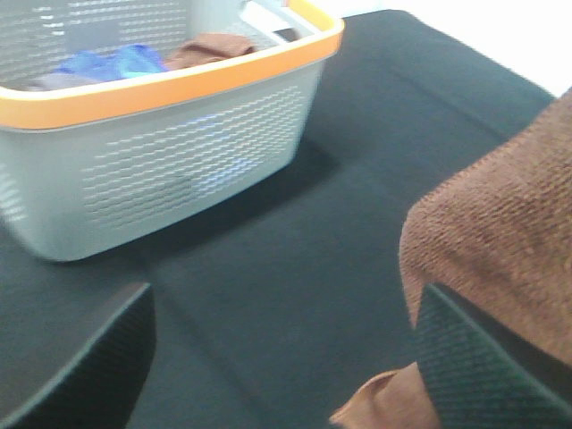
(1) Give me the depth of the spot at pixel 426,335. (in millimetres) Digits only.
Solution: 112
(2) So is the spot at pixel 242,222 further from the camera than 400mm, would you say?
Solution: yep
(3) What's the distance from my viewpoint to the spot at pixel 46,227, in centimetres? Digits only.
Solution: 39.1
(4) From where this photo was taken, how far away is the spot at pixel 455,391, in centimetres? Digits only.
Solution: 9.9
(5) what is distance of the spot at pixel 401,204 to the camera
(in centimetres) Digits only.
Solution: 60.8
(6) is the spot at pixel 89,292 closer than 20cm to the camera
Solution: nope
